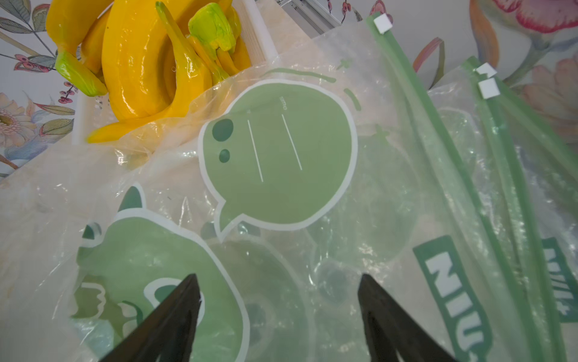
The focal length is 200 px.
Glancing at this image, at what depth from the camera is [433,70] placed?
0.269m

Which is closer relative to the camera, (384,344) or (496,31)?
(384,344)

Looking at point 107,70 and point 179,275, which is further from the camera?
point 107,70

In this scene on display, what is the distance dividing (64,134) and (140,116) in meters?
0.414

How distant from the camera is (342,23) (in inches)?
14.97

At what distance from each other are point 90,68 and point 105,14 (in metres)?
0.067

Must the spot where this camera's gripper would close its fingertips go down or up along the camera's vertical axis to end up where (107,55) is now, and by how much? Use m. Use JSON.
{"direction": "up", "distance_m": 0.174}

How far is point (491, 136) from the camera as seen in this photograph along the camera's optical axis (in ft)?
0.480

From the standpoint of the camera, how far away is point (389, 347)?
7.7 cm

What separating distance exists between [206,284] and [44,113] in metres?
0.562

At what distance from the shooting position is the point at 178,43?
0.565 feet

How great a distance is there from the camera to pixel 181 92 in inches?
7.52

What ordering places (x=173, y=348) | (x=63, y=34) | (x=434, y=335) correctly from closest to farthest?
(x=173, y=348) < (x=434, y=335) < (x=63, y=34)

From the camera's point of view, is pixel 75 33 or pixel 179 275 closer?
pixel 179 275

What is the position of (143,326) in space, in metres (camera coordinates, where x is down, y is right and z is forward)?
(0.047, -0.045, 0.066)

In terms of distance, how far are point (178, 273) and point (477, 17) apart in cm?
34.4

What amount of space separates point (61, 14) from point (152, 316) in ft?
1.071

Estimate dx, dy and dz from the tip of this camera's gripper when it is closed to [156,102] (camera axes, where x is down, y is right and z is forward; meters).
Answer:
(-0.126, -0.145, 0.136)

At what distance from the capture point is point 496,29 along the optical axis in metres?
0.191

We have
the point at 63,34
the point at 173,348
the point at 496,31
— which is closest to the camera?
the point at 173,348

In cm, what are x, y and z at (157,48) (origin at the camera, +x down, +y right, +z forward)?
(-12.5, -13.4, 21.7)

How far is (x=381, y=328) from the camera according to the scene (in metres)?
0.078

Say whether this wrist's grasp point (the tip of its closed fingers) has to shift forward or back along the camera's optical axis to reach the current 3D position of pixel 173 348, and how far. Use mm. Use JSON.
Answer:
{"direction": "back", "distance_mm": 17}

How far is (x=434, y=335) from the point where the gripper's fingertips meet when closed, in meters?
0.115

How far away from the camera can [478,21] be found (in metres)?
0.200

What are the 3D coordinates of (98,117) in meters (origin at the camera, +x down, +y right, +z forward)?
(-0.070, -0.247, 0.272)

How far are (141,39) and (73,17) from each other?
9.2cm
